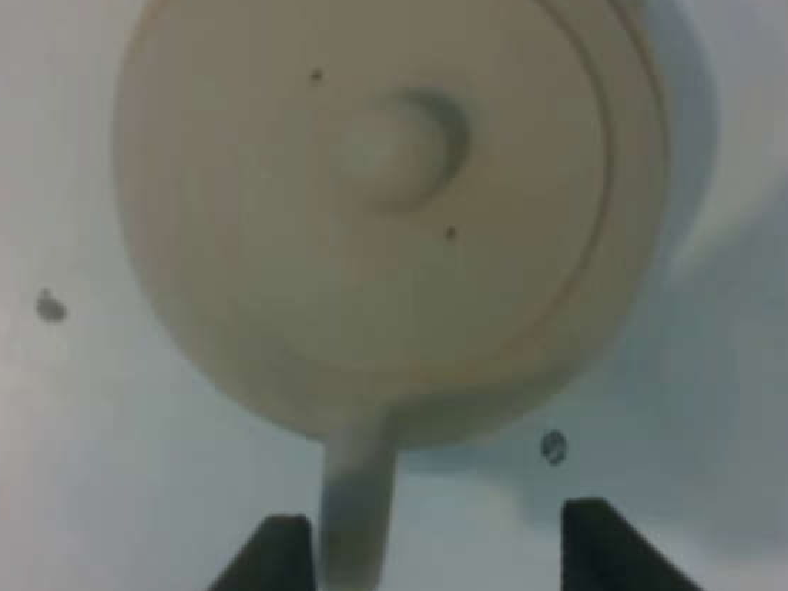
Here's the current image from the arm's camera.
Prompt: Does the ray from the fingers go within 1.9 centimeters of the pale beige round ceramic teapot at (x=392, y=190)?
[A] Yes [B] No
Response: B

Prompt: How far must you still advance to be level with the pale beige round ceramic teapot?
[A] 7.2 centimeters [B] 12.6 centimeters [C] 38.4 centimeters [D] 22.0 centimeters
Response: A

